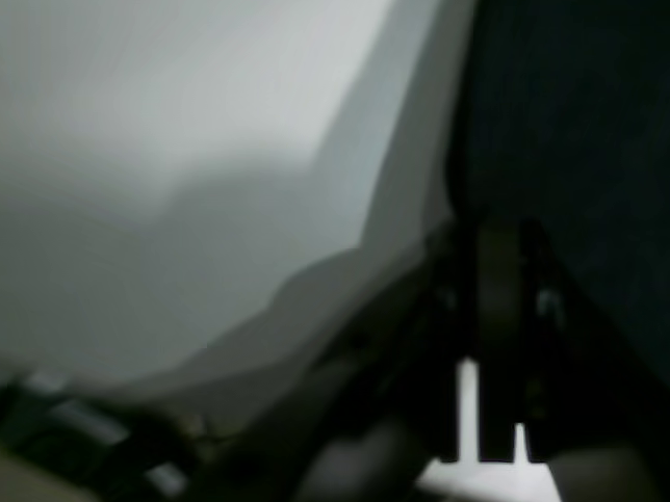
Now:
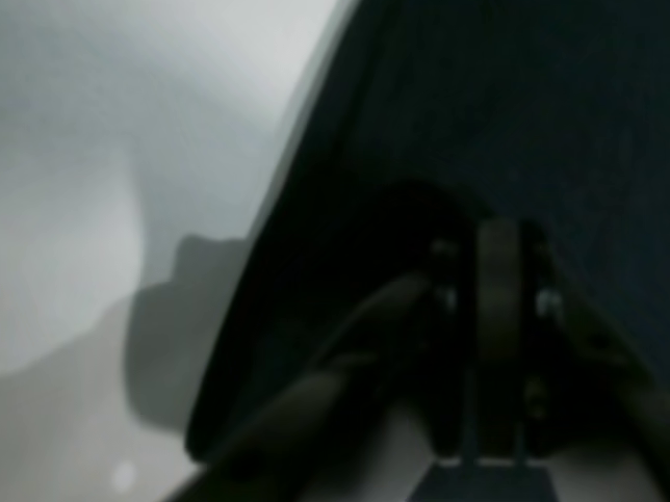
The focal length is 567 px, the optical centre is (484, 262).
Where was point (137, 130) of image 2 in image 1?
out of view
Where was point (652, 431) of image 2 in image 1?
on the gripper
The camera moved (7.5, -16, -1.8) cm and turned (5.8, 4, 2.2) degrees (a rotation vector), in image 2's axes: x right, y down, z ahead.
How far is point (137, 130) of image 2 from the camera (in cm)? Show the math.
Match in image 1: out of view, so can't triangulate
Depth ≈ 16.0 cm
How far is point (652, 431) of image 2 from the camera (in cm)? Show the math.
Match in image 1: it moves with the camera, so can't triangulate
Depth ≈ 6.7 cm
